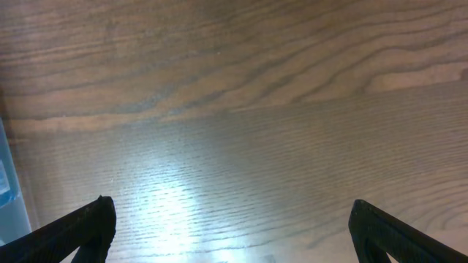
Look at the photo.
How far forward must the end effector still travel before its fingertips draw level with the bottle, in centimeters? No need to be exact. Number only.
12
how far left-right is the bottle relative to the hand
Use centimeters. No need to be exact. Number only. Positive means right.
-24
